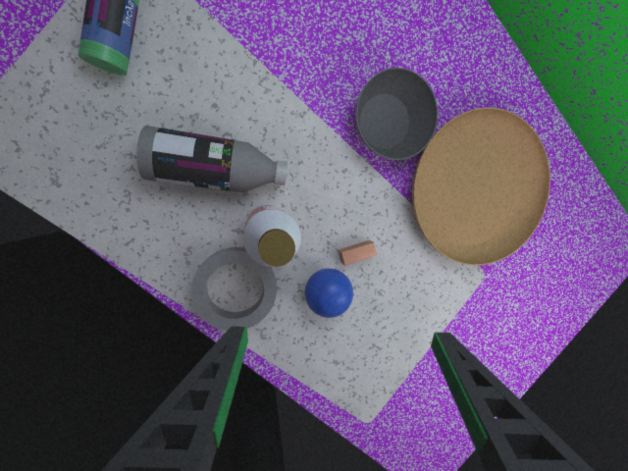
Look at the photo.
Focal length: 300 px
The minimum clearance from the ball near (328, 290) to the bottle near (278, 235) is 6.0 cm.
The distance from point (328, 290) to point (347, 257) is 6.7 cm.
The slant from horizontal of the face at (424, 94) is 72°.
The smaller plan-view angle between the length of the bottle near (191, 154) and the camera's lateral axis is 8°.
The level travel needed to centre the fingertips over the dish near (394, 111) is 21.5 cm.
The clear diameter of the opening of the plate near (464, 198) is 22.5 cm.
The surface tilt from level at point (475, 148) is 0°.
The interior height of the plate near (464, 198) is 2.5 cm.
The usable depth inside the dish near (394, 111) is 4.0 cm.
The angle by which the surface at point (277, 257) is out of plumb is 90°.
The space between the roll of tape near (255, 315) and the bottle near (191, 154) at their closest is 7.5 cm.
